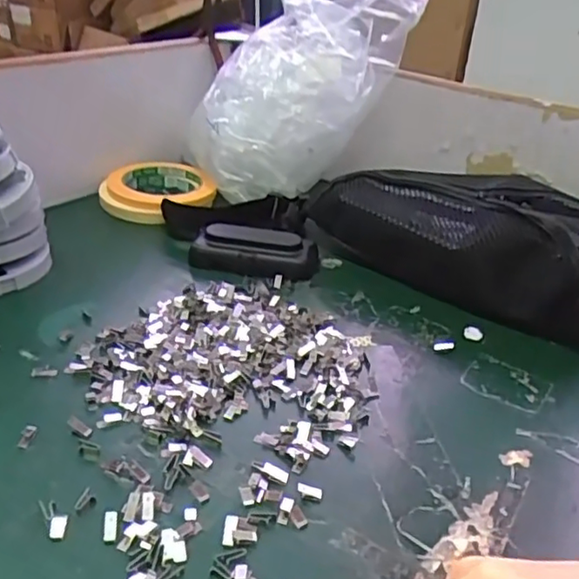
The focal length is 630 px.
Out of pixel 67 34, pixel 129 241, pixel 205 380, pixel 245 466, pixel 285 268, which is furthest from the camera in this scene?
pixel 67 34

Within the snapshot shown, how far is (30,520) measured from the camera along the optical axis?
0.31 m

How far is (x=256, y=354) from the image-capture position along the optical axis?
430 mm

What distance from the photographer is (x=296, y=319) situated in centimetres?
46.1

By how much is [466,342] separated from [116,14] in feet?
7.06

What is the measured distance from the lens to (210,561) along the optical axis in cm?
29.5

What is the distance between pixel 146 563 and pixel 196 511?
0.122 ft

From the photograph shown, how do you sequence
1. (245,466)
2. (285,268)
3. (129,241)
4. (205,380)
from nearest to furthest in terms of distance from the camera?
(245,466)
(205,380)
(285,268)
(129,241)

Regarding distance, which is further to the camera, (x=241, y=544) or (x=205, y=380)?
(x=205, y=380)

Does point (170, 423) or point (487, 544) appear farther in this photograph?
point (170, 423)

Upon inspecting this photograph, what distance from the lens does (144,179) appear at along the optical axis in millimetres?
680

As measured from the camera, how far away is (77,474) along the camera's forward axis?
338 millimetres

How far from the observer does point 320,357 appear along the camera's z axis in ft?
1.42

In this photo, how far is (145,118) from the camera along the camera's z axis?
0.67 metres

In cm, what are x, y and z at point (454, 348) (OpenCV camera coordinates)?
(12.0, 4.3, 45.4)

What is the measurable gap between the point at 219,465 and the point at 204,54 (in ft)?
1.65

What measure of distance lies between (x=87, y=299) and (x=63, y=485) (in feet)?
0.62

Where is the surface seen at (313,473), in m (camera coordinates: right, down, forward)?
(0.014, 0.103, 0.347)

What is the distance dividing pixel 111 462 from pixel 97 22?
2.24 meters

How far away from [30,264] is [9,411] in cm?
16.2

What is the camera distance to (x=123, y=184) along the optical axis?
2.063 ft

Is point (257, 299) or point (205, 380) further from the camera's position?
point (257, 299)

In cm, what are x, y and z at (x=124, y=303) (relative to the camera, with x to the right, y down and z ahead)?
(-12.5, 1.1, 48.5)
